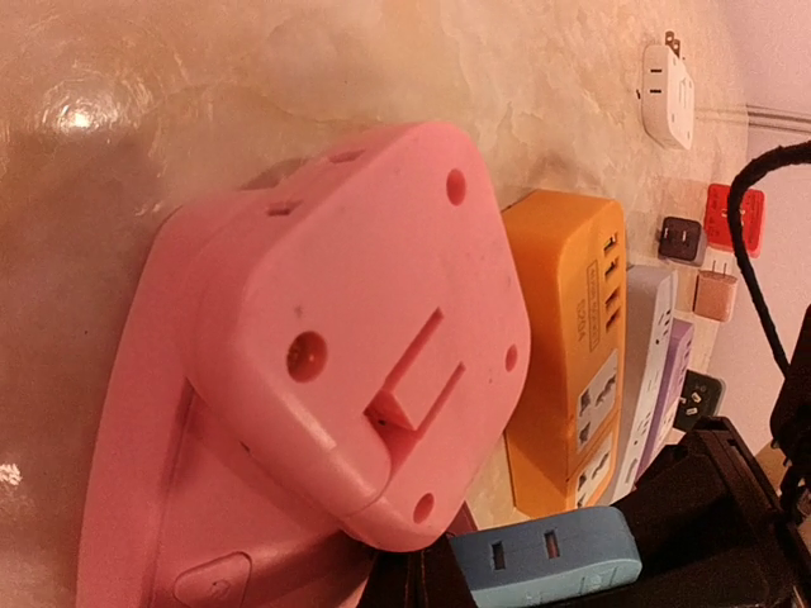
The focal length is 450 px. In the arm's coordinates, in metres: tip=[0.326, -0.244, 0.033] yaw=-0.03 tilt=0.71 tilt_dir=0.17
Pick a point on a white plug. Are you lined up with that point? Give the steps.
White plug: at (668, 89)
Spot straight below the gripper: (327, 455)
Offset right in the image ≈ 0.210 m
Offset up in the image ≈ 0.124 m
Image right, in the arm's axes = (cos(yaw), sin(yaw)) = (cos(-0.03), sin(-0.03)) = (1.000, -0.030)
Image up, in the arm's axes = (-sin(yaw), cos(yaw)) = (0.030, 1.000)
Move = offset right · image right + offset up · image up = 0.210 · (1.000, -0.030) + 0.124 · (0.030, 1.000) = (0.214, 0.118) m
New position = tip + move = (0.326, -0.244) + (0.214, 0.118) = (0.540, -0.126) m
Length of the move = √(0.214² + 0.118²) = 0.244 m
Lined up (within 0.02 m)? 0.244 ≥ 0.02, so no
